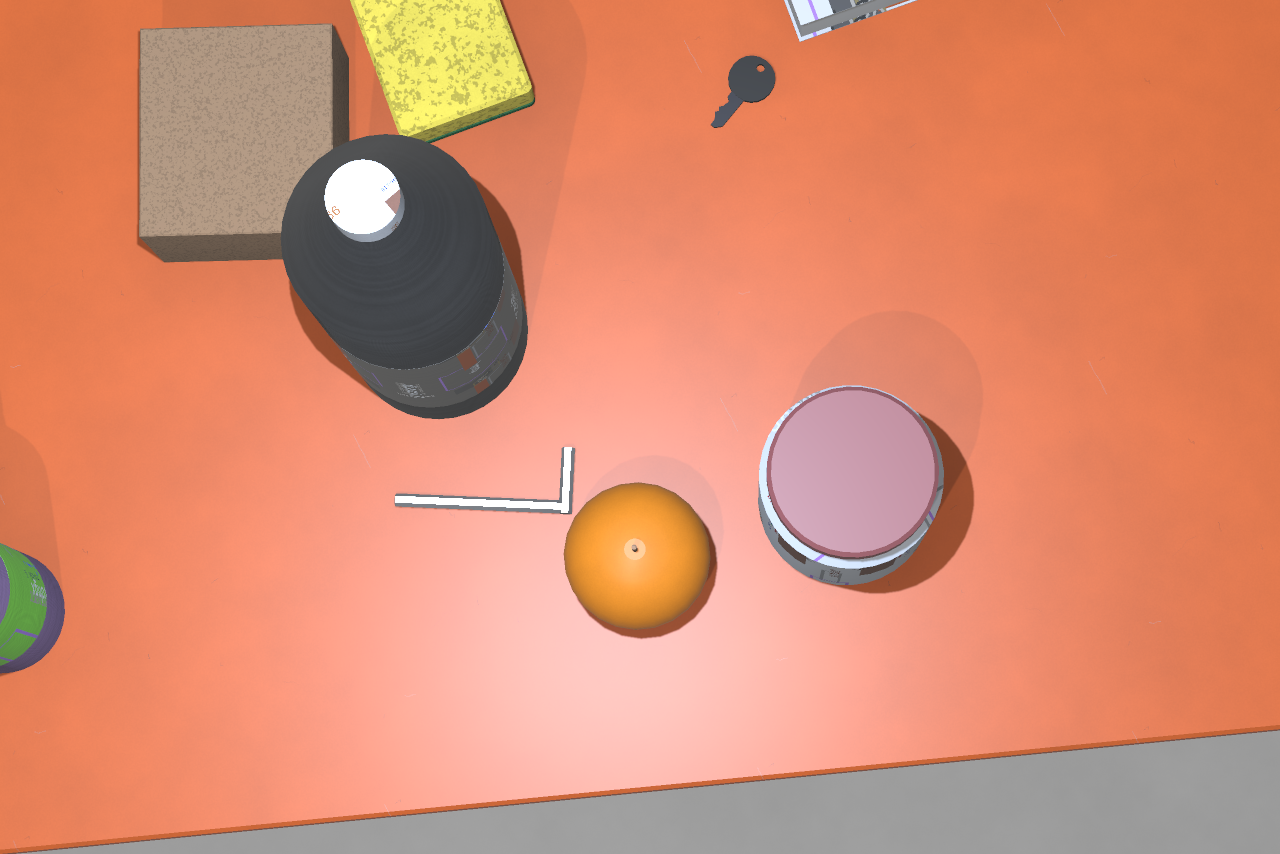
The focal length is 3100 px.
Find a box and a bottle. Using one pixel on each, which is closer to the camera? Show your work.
Box: at (233, 133), depth ~ 148.1 cm
Bottle: at (406, 274), depth ~ 126.4 cm
Depths: 126.4 < 148.1
Answer: bottle
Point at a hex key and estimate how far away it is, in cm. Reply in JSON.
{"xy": [502, 502], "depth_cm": 151.2}
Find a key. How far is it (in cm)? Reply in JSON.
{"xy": [745, 86], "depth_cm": 154.0}
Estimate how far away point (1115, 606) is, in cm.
150.1
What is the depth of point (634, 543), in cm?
144.8
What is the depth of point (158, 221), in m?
1.476
